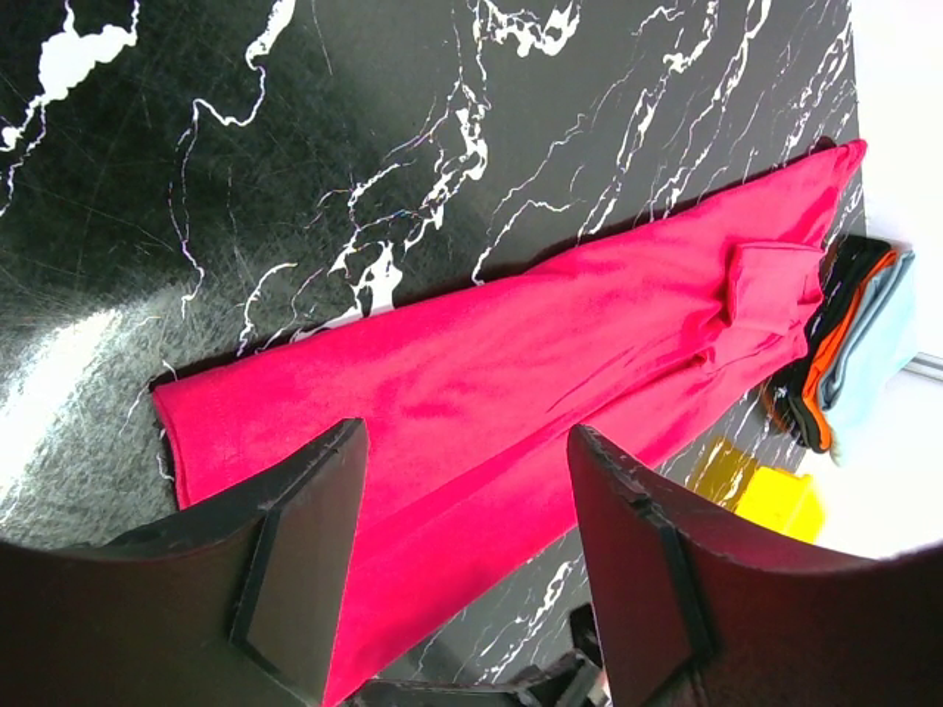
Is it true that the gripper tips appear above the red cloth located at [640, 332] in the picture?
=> No.
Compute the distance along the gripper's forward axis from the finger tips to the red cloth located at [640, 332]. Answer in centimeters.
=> Around 18.3 centimeters to go.
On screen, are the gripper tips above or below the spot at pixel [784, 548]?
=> The gripper tips appear above the spot at pixel [784, 548] in the photo.
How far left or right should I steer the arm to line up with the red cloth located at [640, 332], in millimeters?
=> Approximately 113 millimeters right.
